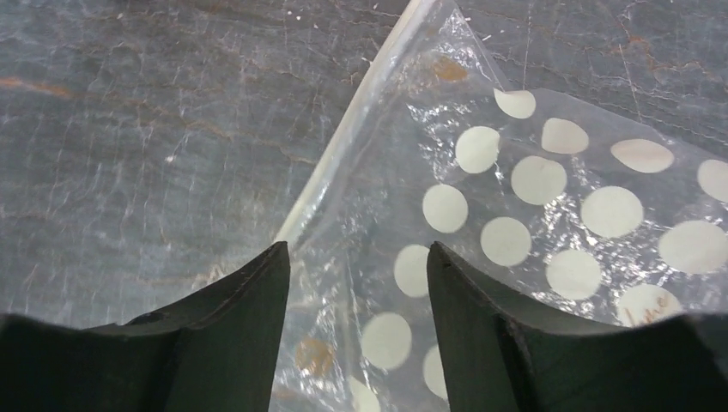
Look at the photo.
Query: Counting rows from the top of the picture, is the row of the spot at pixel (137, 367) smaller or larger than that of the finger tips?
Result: The row number is larger for the spot at pixel (137, 367).
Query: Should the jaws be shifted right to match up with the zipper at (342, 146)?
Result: no
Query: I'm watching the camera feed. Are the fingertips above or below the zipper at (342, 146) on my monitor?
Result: In the picture, the fingertips are below the zipper at (342, 146).
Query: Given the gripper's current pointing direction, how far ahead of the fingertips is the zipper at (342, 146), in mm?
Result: 91 mm or so.
